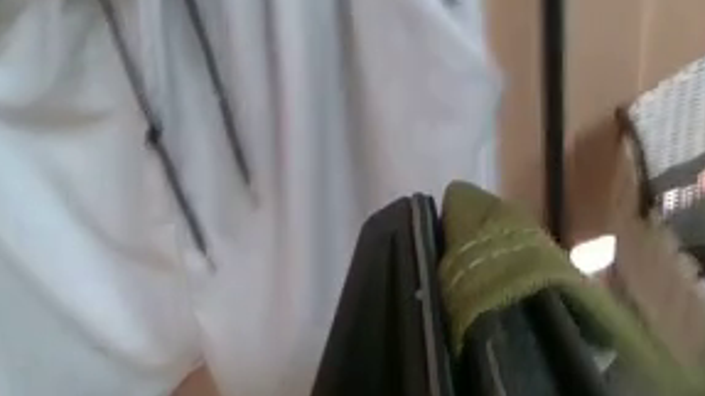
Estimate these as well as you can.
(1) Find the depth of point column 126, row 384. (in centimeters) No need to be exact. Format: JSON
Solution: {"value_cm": 76}
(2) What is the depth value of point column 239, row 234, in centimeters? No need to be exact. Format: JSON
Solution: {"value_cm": 62}
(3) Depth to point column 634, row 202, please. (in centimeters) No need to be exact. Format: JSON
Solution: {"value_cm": 93}
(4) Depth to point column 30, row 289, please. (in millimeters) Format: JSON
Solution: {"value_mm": 684}
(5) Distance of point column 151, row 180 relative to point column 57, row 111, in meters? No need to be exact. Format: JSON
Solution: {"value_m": 0.09}
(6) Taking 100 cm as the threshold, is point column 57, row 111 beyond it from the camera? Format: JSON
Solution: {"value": false}
